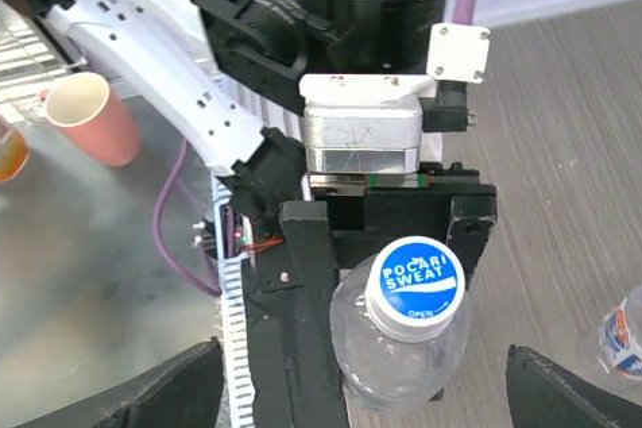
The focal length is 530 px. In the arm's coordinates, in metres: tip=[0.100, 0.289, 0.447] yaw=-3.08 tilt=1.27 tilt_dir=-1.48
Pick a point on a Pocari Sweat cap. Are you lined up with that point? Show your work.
Pocari Sweat cap: pixel (417, 286)
Where the gripper would land if lowered vertically: (378, 397)
Offset right in the image ≈ 0.016 m
Offset up in the image ≈ 0.022 m
Image right, in the arm's axes = (cos(yaw), sin(yaw)) = (cos(-3.08), sin(-3.08)) = (-0.998, -0.062)
Image up, in the arm's axes = (-sin(yaw), cos(yaw)) = (0.062, -0.998)
Move = offset right · image right + offset up · image up = 0.016 · (-0.998, -0.062) + 0.022 · (0.062, -0.998) = (-0.015, -0.023) m
Target = tip + move = (0.100, 0.289) + (-0.015, -0.023) = (0.085, 0.266) m
Length of the move = √((-0.015)² + (-0.023)²) = 0.027 m
Lined up (within 0.02 m)? 0.027 ≥ 0.02, so no
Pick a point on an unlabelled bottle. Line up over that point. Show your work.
Unlabelled bottle: pixel (397, 363)
Where the gripper would land if lowered vertically: (378, 397)
Offset right in the image ≈ 0.009 m
Offset up in the image ≈ 0.009 m
Image right, in the arm's axes = (cos(yaw), sin(yaw)) = (cos(-3.08), sin(-3.08)) = (-0.998, -0.062)
Image up, in the arm's axes = (-sin(yaw), cos(yaw)) = (0.062, -0.998)
Move = offset right · image right + offset up · image up = 0.009 · (-0.998, -0.062) + 0.009 · (0.062, -0.998) = (-0.008, -0.010) m
Target = tip + move = (0.100, 0.289) + (-0.008, -0.010) = (0.092, 0.279) m
Length of the move = √((-0.008)² + (-0.010)²) = 0.013 m
Lined up before the move (within 0.02 m)? 0.013 < 0.02, so yes
